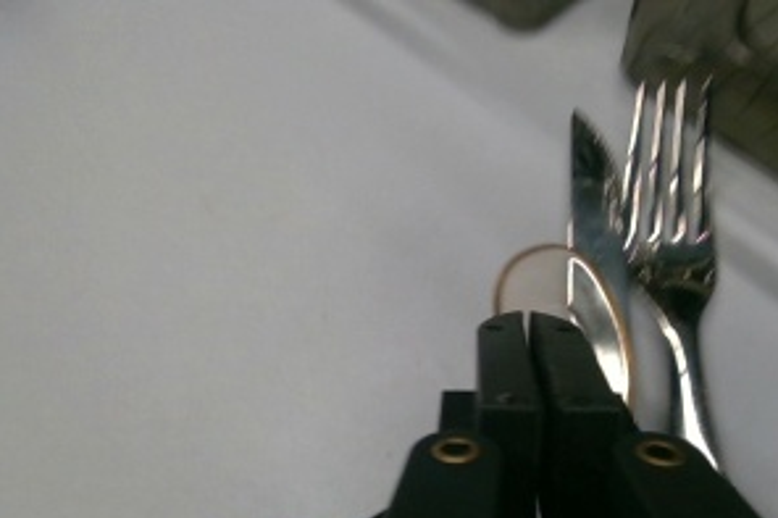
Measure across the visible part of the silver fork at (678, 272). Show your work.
Real span: about 2.1 cm
Edges: (634, 275), (715, 271)
Apparent span = sqrt((715 - 634)^2 + (275 - 271)^2) = 81 px
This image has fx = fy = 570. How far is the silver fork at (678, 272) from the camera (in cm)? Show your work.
Depth = focal length * real span / apparent span = 570 * 2.1 / 81 = 14.8 cm
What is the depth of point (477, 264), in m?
0.15
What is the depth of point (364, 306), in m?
0.15
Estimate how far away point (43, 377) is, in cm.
14.7
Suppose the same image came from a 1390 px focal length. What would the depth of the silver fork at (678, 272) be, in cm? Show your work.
Depth = focal length * real span / apparent span = 1390 * 2.1 / 81 = 36.0 cm
